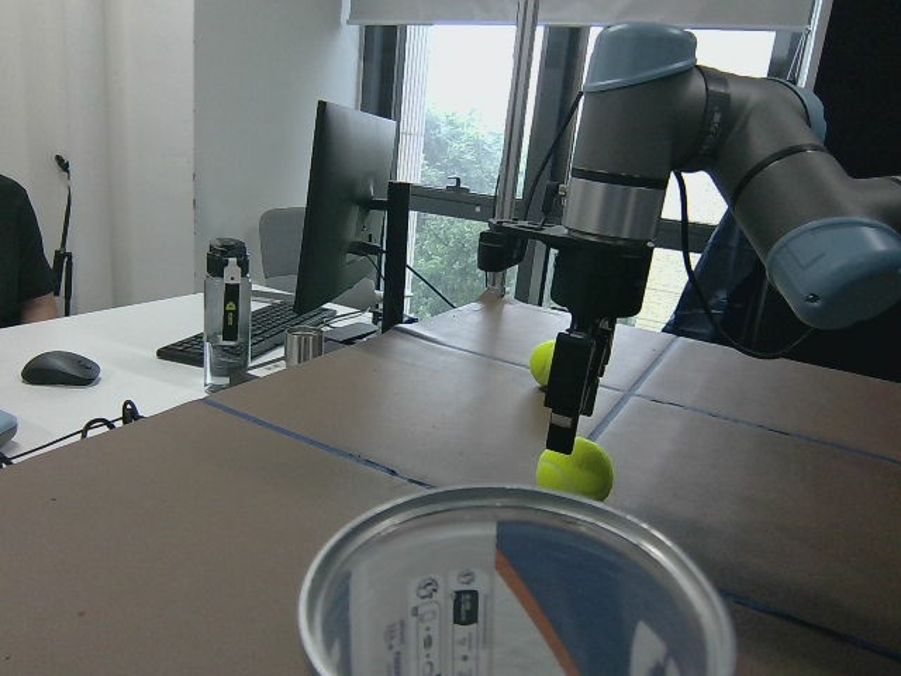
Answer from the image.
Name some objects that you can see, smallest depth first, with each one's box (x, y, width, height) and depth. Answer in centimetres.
- yellow tennis ball: [536, 437, 78, 63], 56.1 cm
- clear water bottle: [204, 238, 47, 155], 95.9 cm
- metal cup: [284, 325, 40, 43], 96.1 cm
- black computer mouse: [21, 351, 79, 35], 97.9 cm
- black computer monitor: [294, 101, 103, 213], 108.0 cm
- black keyboard: [156, 303, 180, 63], 133.1 cm

